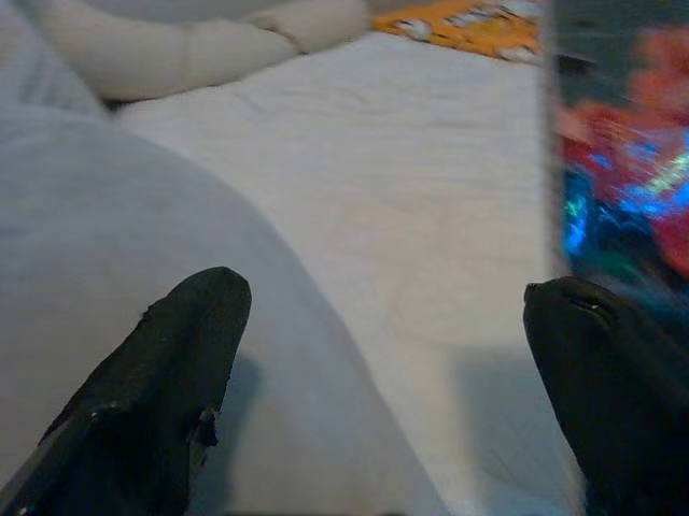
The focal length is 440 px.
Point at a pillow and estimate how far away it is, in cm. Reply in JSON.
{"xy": [132, 59], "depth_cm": 85.6}
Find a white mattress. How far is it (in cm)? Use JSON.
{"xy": [385, 151], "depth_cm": 61.3}
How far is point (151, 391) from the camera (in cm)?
6.3
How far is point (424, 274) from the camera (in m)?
0.41
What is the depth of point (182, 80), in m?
0.90
